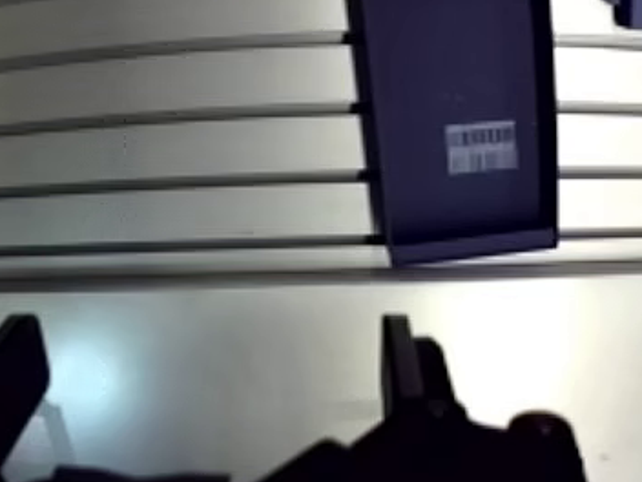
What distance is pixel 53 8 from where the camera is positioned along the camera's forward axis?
1.498 ft

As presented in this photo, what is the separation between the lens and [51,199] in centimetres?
51.2

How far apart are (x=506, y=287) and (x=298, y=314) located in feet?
0.532

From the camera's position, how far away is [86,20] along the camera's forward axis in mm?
461

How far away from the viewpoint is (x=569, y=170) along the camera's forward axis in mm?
504

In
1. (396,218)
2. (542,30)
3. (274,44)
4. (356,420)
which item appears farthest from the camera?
(356,420)

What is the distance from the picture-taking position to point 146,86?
1.574 ft

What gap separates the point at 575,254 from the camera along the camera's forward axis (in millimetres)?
528

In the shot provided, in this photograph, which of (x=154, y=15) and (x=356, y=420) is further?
(x=356, y=420)

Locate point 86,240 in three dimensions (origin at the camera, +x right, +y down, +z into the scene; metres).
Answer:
(-0.182, -0.001, 0.524)

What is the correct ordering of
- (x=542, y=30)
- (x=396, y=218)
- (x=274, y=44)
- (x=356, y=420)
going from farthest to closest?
(x=356, y=420)
(x=396, y=218)
(x=274, y=44)
(x=542, y=30)

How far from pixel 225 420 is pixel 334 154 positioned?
0.245m

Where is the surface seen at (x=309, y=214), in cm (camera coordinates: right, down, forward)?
(-0.9, -1.9, 51.6)

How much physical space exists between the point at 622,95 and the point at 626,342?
20.9 centimetres

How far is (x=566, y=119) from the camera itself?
48.6 centimetres

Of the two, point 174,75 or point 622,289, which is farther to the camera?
point 622,289

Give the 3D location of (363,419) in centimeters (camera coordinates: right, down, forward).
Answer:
(3.6, 14.9, 57.4)

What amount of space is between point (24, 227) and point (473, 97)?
14.00 inches

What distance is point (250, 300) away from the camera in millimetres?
530

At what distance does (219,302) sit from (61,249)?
5.34 inches

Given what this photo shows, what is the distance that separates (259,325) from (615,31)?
0.349m

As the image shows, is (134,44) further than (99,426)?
No

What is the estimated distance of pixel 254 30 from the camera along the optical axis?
46.5 centimetres
